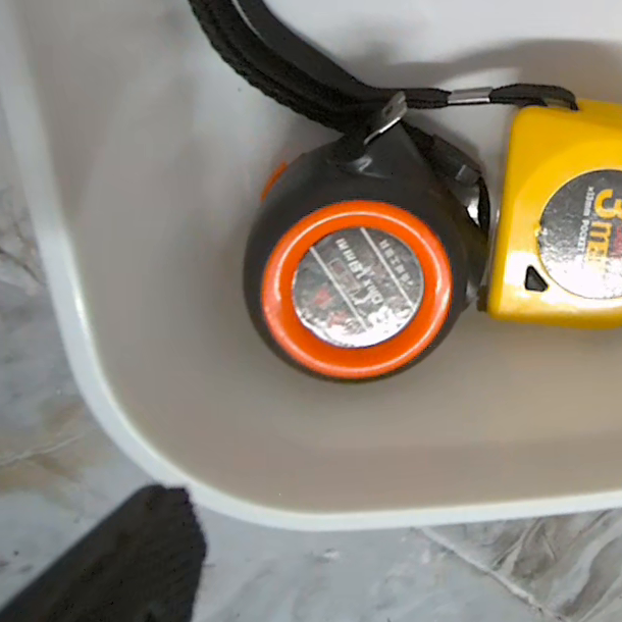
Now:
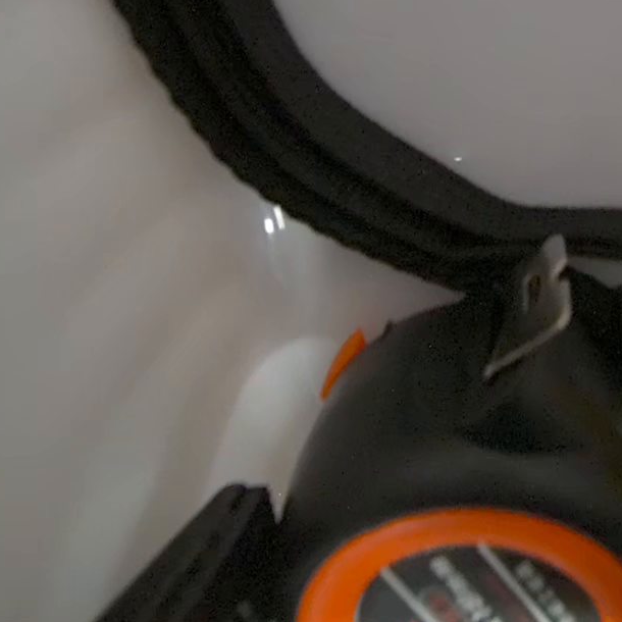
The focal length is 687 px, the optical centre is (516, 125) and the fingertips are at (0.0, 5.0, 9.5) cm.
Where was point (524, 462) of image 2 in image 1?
[381, 185]
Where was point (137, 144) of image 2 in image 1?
[172, 71]
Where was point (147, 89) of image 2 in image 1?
[186, 33]
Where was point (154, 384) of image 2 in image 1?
[169, 186]
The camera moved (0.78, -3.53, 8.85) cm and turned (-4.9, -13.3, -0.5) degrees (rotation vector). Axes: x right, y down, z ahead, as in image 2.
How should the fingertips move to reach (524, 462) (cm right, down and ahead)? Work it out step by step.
In image 1: (381, 185)
Lens distortion: small
Without the rotation = (381, 185) rotated by (4.9, 13.3, 0.5) degrees = (542, 125)
Disparity in y = 125 − 462 = -337 px
Pixels from centre = 125 − 125 = 0 px
Depth = (focal length × move down − pixels from centre × move ahead) ÷ disparity = (687 × (-3.53) − 0 × 8.85) ÷ (-337) = (-2425.11 − 0) ÷ (-337) = -2425.11 ÷ (-337) = 7.2 cm
Right of the camera ≈ 0.1 cm
Down from the camera ≈ 3.3 cm
From the fingertips = (right, down, depth) − fingertips = (0.1, 3.3, 7.2) − (0.0, 5.0, 9.5) = (0.1, -1.7, -2.3) cm
If I closed now, would that point be between the fingertips? no
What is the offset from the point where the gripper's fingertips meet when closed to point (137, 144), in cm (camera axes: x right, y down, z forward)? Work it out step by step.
In image 1: (172, 71)
Lens distortion: small
Without the rotation = (172, 71) rotated by (4.9, 13.3, 0.5) degrees = (352, 16)
Disparity in x = 352 − 137 = 215 px
Pixels from centre = 352 − 516 = -164 px
Depth = (focal length × move right − pixels from centre × move ahead) ÷ disparity = (687 × 0.78 − (-164) × 8.85) ÷ 215 = (535.86 − (-1451.4)) ÷ 215 = 1987.26 ÷ 215 = 9.2 cm
Right of the camera = (x − centre x) × depth ÷ focal length = (137 − 516) × 9.2 ÷ 687 = -5.1 cm
Down from the camera = (y − centre y) × depth ÷ focal length = (144 − 125) × 9.2 ÷ 687 = 0.3 cm
From the fingertips = (right, down, depth) − fingertips = (-5.1, 0.3, 9.2) − (0.0, 5.0, 9.5) = (-5.1, -4.7, -0.3) cm
If I closed now, would that point be between the fingertips? no
